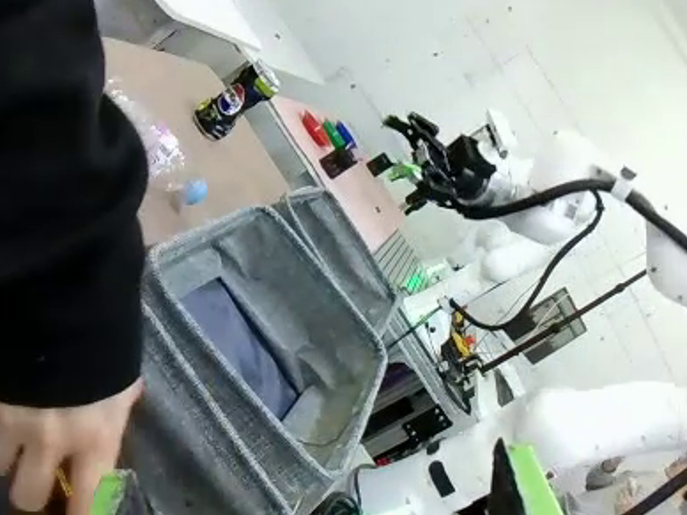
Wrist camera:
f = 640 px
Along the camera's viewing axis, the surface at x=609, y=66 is 3.2 m out.
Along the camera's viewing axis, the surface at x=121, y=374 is 0.3 m out.
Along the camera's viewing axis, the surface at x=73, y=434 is 0.3 m out.
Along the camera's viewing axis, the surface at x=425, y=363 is 2.0 m out.
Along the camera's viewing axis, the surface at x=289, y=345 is 0.7 m out.
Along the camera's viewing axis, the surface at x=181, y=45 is 1.5 m out.
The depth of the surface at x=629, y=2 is 3.1 m.
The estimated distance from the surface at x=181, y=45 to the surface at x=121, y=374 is 1.3 m.
